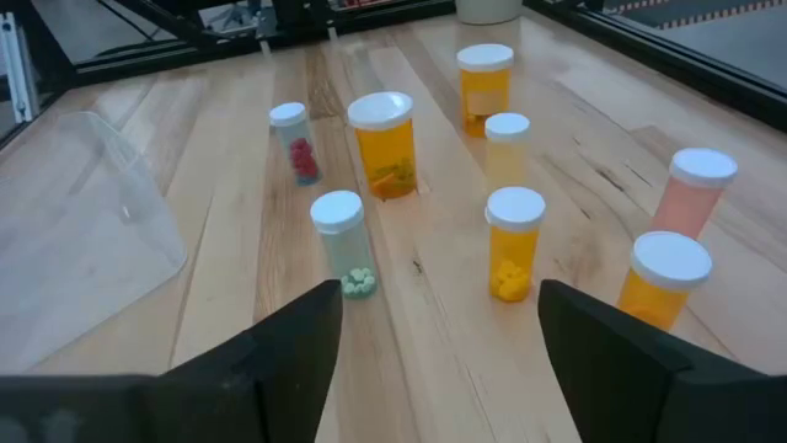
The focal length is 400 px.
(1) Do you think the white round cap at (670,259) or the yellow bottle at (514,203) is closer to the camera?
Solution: The white round cap
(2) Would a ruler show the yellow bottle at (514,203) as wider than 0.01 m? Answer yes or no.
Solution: Yes
